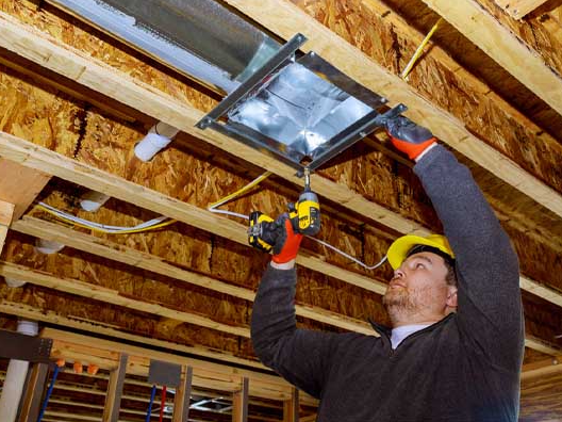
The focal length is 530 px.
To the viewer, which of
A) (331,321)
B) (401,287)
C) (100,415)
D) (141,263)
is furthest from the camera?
(100,415)

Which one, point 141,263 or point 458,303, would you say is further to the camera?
point 141,263

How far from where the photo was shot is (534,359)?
3993mm

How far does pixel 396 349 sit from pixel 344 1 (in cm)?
102

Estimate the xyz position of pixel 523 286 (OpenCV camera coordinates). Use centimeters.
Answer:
(123, 38, 266)

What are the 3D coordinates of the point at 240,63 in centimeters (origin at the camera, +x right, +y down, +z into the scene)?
(-11, -40, 142)

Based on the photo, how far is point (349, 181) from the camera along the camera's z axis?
6.69 feet

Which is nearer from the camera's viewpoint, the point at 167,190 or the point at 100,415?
the point at 167,190

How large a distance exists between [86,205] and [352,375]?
1.40m

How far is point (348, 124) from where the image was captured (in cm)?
165

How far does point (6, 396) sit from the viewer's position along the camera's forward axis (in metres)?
3.01

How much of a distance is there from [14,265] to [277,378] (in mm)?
2396

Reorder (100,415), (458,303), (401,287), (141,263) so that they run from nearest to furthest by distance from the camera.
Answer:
(458,303) → (401,287) → (141,263) → (100,415)

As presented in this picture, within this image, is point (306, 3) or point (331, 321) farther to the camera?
point (331, 321)

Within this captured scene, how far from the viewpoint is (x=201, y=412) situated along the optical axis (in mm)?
5898

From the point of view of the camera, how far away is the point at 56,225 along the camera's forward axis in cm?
216

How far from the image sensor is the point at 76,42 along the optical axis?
146 centimetres

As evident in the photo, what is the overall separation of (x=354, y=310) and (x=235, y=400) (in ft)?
4.72

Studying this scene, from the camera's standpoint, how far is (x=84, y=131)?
1883 mm

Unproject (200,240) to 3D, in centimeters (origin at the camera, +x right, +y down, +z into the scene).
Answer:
(-39, 14, 258)

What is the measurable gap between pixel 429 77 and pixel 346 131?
0.40 m

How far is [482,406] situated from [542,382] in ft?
10.7

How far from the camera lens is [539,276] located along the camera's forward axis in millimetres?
2739
